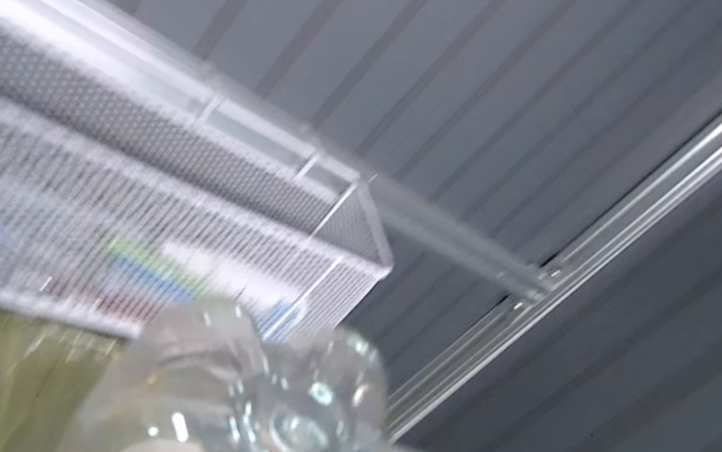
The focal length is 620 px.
(1) Is it point x=391, y=231 or point x=210, y=53 that's farther from the camera? Tell me briefly.
Solution: It's point x=391, y=231.
(2) Report the point-to-point distance between point x=427, y=323 and point x=391, y=231. (in centimeters) Tell me briefly.
Solution: It comes to 19.7 cm.
(3) How much more depth does point x=645, y=179 have than point x=249, y=187? (in centimeters) Tell me briefly.
Solution: Depth difference is 28.8 cm.
(4) is point x=427, y=323 further away than 60 cm from cam
Solution: yes
(5) please estimate depth for point x=359, y=197
(in centimeters) Tell me briefly.
Solution: It's about 49.8 cm away.
(6) dist point x=210, y=53 to point x=249, y=187? (in centimeters) Tell me briefly.
Solution: Looks like 9.5 cm.
